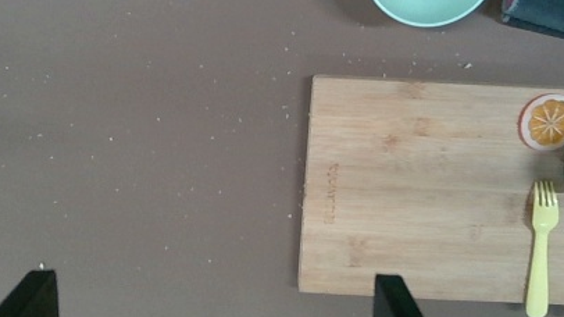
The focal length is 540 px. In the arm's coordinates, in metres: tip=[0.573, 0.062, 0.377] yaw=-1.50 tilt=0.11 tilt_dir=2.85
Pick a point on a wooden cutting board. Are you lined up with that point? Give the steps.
Wooden cutting board: pixel (421, 171)
Where the gripper would land: (255, 68)
Gap right in the image ≈ 0.166 m
Gap up in the image ≈ -0.104 m
Image right, in the arm's axes = (cos(yaw), sin(yaw)) = (cos(-1.50), sin(-1.50)) = (0.071, -0.997)
Image up, in the arm's axes = (-sin(yaw), cos(yaw)) = (0.997, 0.071)
Move = gap right · image right + gap up · image up = 0.166 · (0.071, -0.997) + (-0.104) · (0.997, 0.071) = (-0.092, -0.173) m
Goal = tip + move = (0.573, 0.062) + (-0.092, -0.173) = (0.481, -0.111) m
Length of the move = √((-0.092)² + (-0.173)²) = 0.196 m
Lined up (within 0.02 m)? 0.196 ≥ 0.02, so no
